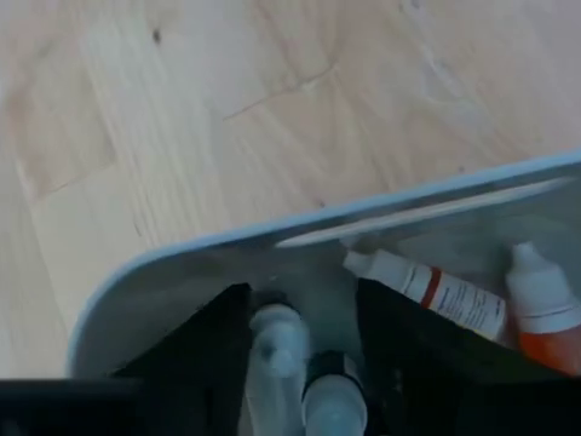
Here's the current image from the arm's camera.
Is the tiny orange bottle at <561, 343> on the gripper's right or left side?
Right
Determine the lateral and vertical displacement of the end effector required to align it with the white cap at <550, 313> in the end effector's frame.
Right 6.7 centimetres; down 0.4 centimetres
